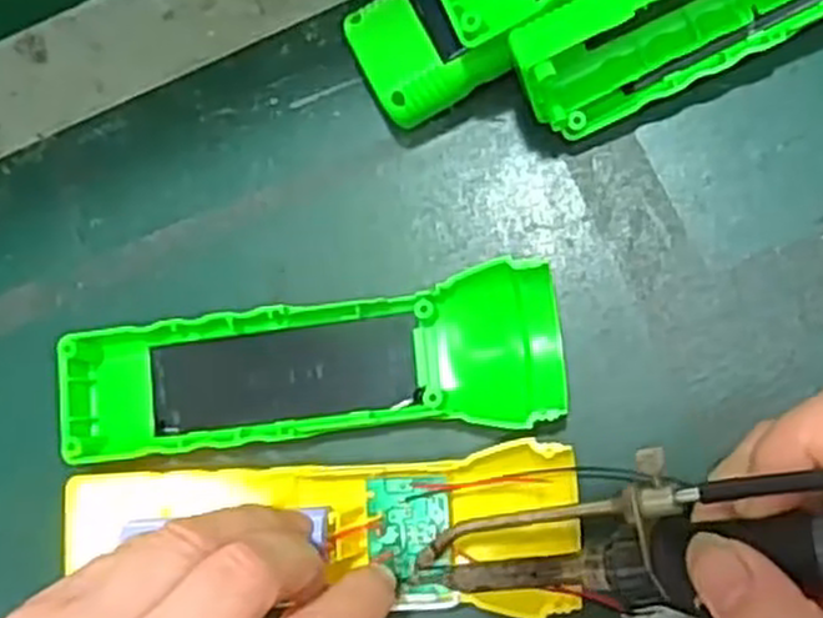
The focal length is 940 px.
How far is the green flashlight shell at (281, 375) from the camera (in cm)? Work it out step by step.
Opposite edges: (56, 381), (564, 343)
True span ≈ 16.7 cm
Span in pixels = √((564 - 56)² + (381 - 343)²) = 509 px
Depth = focal length × true span / span in pixels = 940 × 16.7 / 509 = 30.8 cm
